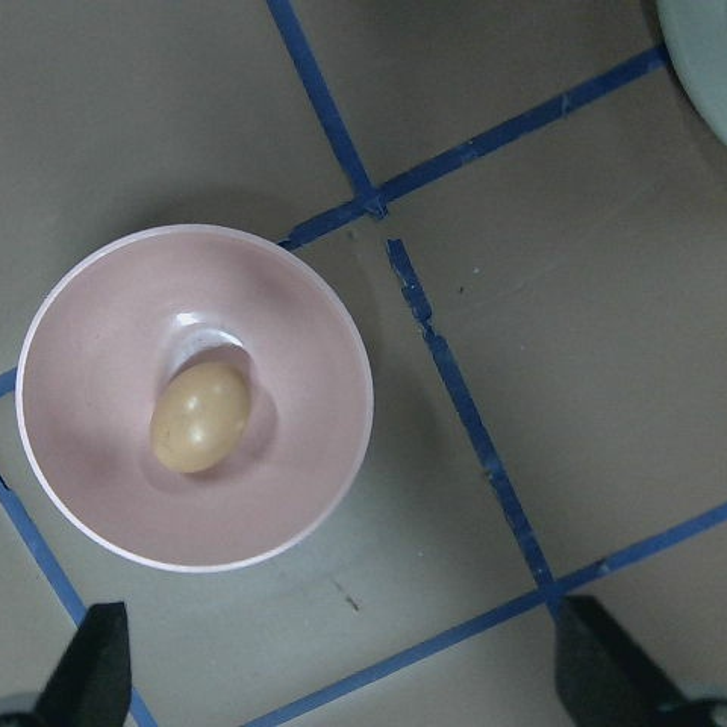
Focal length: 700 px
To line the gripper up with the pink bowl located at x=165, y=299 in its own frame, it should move 7cm to the left and 7cm up.
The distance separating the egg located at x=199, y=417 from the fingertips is 18cm.
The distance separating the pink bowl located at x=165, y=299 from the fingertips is 21cm.
